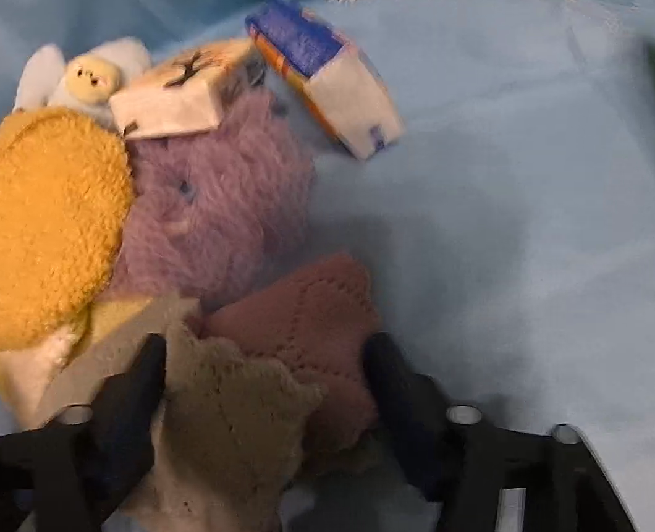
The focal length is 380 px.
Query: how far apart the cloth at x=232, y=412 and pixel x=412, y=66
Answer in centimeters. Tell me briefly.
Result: Roughly 16.4 cm.
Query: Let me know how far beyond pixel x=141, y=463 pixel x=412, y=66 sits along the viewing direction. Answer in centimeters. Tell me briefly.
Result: Something like 8.6 cm.
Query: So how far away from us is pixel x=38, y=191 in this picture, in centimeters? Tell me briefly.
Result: 12.6 cm.
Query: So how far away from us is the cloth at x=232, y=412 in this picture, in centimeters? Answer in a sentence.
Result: I'd say 9.4 cm.
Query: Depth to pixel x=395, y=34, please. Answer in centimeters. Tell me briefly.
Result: Somewhere near 17.1 cm.
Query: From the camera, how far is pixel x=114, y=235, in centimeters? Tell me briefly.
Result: Roughly 13.2 cm from the viewpoint.
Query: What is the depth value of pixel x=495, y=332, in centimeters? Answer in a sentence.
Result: That's 11.4 cm.
